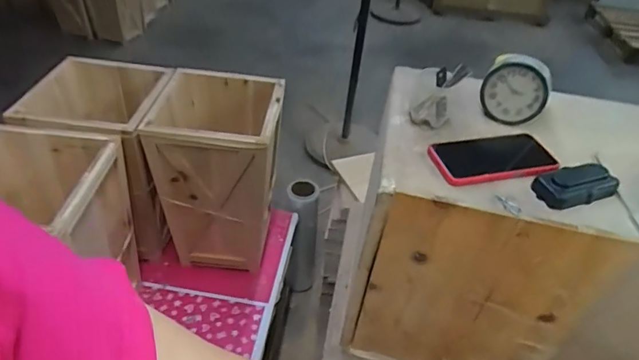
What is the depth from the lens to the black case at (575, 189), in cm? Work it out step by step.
Opposite edges: (535, 196), (618, 179)
Physical size across the line of sight: about 10.7 cm
Size in pixels = sqrt((618 - 535)^2 + (196 - 179)^2) = 85 px
Focal length: about 450 px
Distance = focal length * physical size / size in pixels = 450 * 10.7 / 85 = 56.6 cm
